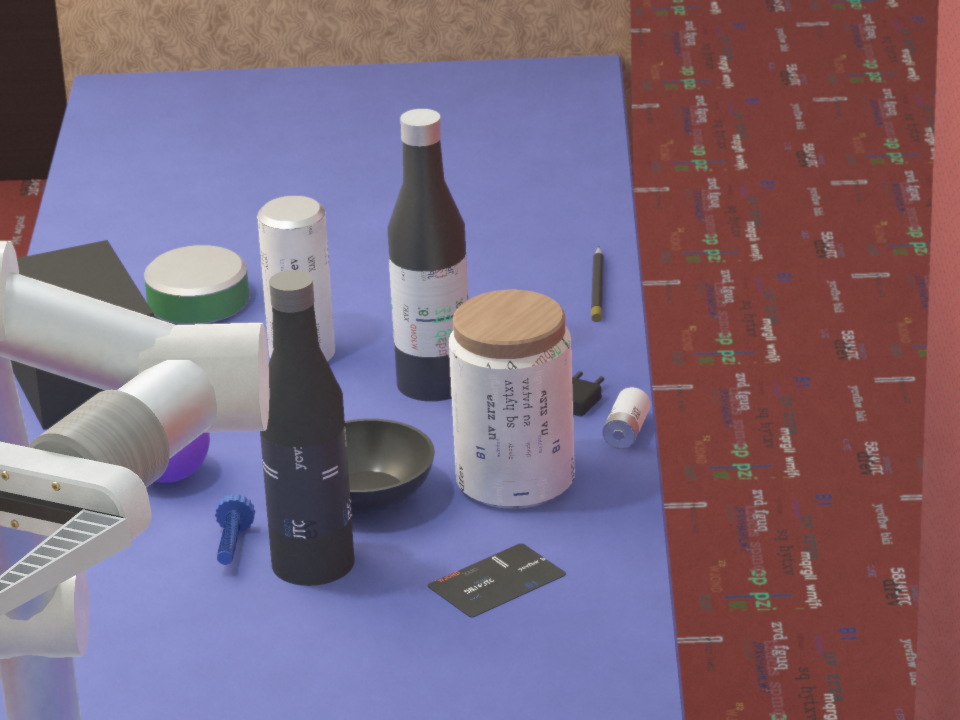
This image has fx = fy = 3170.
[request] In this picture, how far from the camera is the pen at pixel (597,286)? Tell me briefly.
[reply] Maybe 2.62 m.
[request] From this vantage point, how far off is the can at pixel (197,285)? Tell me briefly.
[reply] Estimated at 2.59 m.
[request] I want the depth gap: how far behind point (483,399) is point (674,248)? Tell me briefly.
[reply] The gap is 2.24 m.
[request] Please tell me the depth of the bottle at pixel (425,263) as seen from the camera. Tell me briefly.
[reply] Around 2.42 m.
